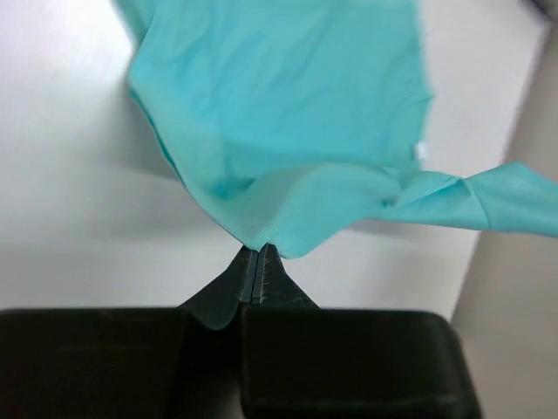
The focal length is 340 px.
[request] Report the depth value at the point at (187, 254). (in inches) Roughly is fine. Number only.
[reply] 16
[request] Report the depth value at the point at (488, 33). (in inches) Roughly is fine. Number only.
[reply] 23
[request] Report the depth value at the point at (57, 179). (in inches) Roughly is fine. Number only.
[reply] 13
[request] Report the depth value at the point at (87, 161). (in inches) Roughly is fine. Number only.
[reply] 13
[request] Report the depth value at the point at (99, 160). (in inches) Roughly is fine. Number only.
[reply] 13
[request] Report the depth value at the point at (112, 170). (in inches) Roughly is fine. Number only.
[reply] 14
